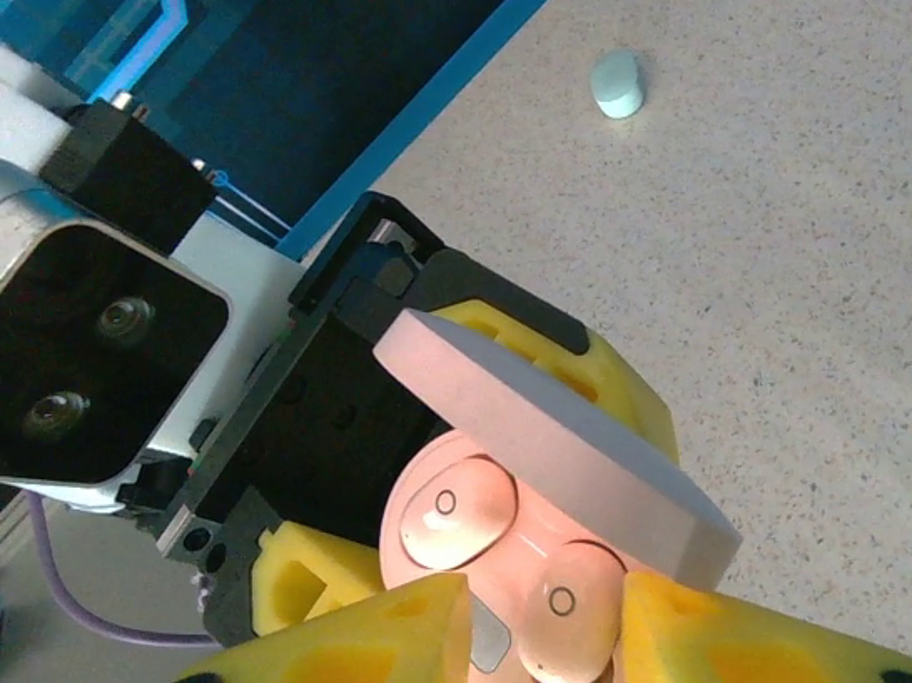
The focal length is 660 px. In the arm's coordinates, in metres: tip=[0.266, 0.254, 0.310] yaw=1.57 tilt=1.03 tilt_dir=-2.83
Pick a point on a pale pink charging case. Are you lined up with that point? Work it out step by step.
Pale pink charging case: pixel (537, 473)
Where the gripper would land, going straight down: (559, 608)
Offset right in the image ≈ 0.011 m (measured parallel to the ground, though from here the point appears left of the landing spot)
Offset up in the image ≈ 0.012 m
Image right, in the arm's axes = (cos(yaw), sin(yaw)) = (cos(1.57), sin(1.57)) = (0.001, 1.000)
Image up, in the arm's axes = (-sin(yaw), cos(yaw)) = (-1.000, 0.001)
Move = offset right × image right + offset up × image up = 0.011 × (0.001, 1.000) + 0.012 × (-1.000, 0.001) = (-0.012, 0.011) m
Target = tip + move = (0.266, 0.254) + (-0.012, 0.011) = (0.254, 0.265) m
Length of the move = √((-0.012)² + 0.011²) = 0.016 m
Lined up (within 0.02 m)? 0.016 < 0.02, so yes
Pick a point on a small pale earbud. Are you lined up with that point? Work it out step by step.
Small pale earbud: pixel (570, 627)
Where the gripper would land, going straight down: (559, 608)
Offset right in the image ≈ 0.001 m
Offset up in the image ≈ -0.002 m
Image right, in the arm's axes = (cos(yaw), sin(yaw)) = (cos(1.57), sin(1.57)) = (0.001, 1.000)
Image up, in the arm's axes = (-sin(yaw), cos(yaw)) = (-1.000, 0.001)
Move = offset right × image right + offset up × image up = 0.001 × (0.001, 1.000) + (-0.002) × (-1.000, 0.001) = (0.002, 0.001) m
Target = tip + move = (0.266, 0.254) + (0.002, 0.001) = (0.268, 0.255) m
Length of the move = √(0.002² + 0.001²) = 0.002 m
Lined up (within 0.02 m)? 0.002 < 0.02, so yes
